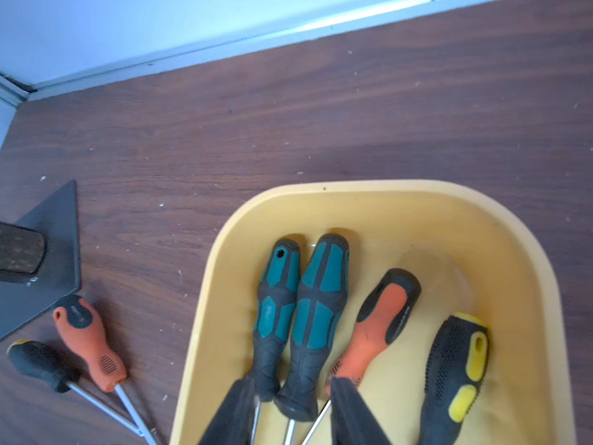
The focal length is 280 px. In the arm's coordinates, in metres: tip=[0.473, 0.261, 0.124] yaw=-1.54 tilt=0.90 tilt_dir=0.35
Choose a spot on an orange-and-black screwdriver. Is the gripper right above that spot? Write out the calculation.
Orange-and-black screwdriver: pixel (388, 304)
Going straight down, the gripper lands at: (344, 378)
Offset right in the image ≈ 0.032 m
Offset up in the image ≈ 0.039 m
Image right, in the arm's axes = (cos(yaw), sin(yaw)) = (cos(-1.54), sin(-1.54)) = (0.031, -1.000)
Image up, in the arm's axes = (-sin(yaw), cos(yaw)) = (1.000, 0.031)
Move = offset right × image right + offset up × image up = 0.032 × (0.031, -1.000) + 0.039 × (1.000, 0.031) = (0.040, -0.031) m
Target = tip + move = (0.473, 0.261) + (0.040, -0.031) = (0.513, 0.230) m
Length of the move = √(0.040² + (-0.031)²) = 0.051 m
Lined up (within 0.02 m)? 0.051 ≥ 0.02, so no
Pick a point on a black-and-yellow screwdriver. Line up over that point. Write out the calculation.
Black-and-yellow screwdriver: pixel (460, 346)
Going straight down, the gripper lands at: (344, 378)
Offset right in the image ≈ 0.065 m
Offset up in the image ≈ 0.017 m
Image right, in the arm's axes = (cos(yaw), sin(yaw)) = (cos(-1.54), sin(-1.54)) = (0.031, -1.000)
Image up, in the arm's axes = (-sin(yaw), cos(yaw)) = (1.000, 0.031)
Move = offset right × image right + offset up × image up = 0.065 × (0.031, -1.000) + 0.017 × (1.000, 0.031) = (0.019, -0.064) m
Target = tip + move = (0.473, 0.261) + (0.019, -0.064) = (0.492, 0.197) m
Length of the move = √(0.019² + (-0.064)²) = 0.067 m
Already lined up (within 0.02 m)? 0.067 ≥ 0.02, so no
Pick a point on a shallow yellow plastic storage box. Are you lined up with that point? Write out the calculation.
Shallow yellow plastic storage box: pixel (432, 228)
Going straight down, the gripper lands at: (344, 378)
Offset right in the image ≈ 0.061 m
Offset up in the image ≈ 0.077 m
Image right, in the arm's axes = (cos(yaw), sin(yaw)) = (cos(-1.54), sin(-1.54)) = (0.031, -1.000)
Image up, in the arm's axes = (-sin(yaw), cos(yaw)) = (1.000, 0.031)
Move = offset right × image right + offset up × image up = 0.061 × (0.031, -1.000) + 0.077 × (1.000, 0.031) = (0.079, -0.059) m
Target = tip + move = (0.473, 0.261) + (0.079, -0.059) = (0.552, 0.202) m
Length of the move = √(0.079² + (-0.059)²) = 0.099 m
Lined up (within 0.02 m)? 0.099 ≥ 0.02, so no
